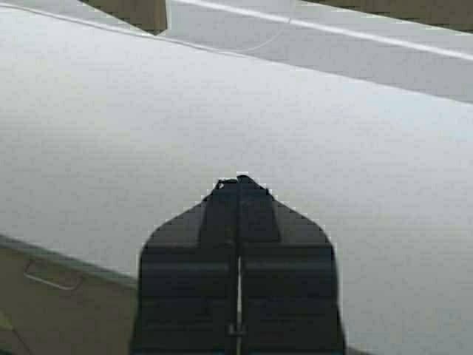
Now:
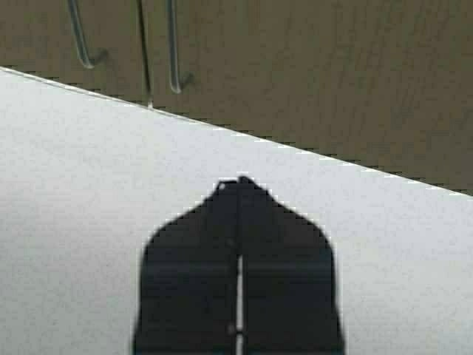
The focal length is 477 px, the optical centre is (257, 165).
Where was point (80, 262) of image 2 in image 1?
[156, 146]
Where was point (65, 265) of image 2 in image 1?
[144, 147]
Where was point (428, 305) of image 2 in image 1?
[439, 176]
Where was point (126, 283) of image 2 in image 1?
[195, 159]
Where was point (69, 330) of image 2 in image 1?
[155, 190]
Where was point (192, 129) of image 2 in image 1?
[235, 54]
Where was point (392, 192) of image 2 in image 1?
[406, 100]
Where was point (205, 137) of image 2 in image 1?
[246, 60]
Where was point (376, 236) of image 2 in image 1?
[394, 130]
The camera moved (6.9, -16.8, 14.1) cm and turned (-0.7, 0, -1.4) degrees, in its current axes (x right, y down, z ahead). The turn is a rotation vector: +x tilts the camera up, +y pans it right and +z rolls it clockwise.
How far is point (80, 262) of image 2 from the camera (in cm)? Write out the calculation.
In image 1: (156, 146)
Lens distortion: small
Without the rotation = (156, 146) rotated by (0.7, 0, 1.4) degrees = (157, 138)
Shift in y = 138 - 262 = -124 px
Pixels from centre = 138 - 165 = -27 px
Depth = (focal length * move down - pixels from centre * move ahead) / shift = (477 * (-16.8) - (-27) * 14.1) / (-124) = (-8013.6 - (-380.7)) / (-124) = -7632.9 / (-124) = 61.6 cm
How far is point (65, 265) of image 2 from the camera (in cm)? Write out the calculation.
In image 1: (144, 147)
Lens distortion: small
Without the rotation = (144, 147) rotated by (0.7, 0, 1.4) degrees = (144, 138)
Shift in y = 138 - 265 = -127 px
Pixels from centre = 138 - 165 = -27 px
Depth = (focal length * move down - pixels from centre * move ahead) / shift = (477 * (-16.8) - (-27) * 14.1) / (-127) = (-8013.6 - (-380.7)) / (-127) = -7632.9 / (-127) = 60.1 cm
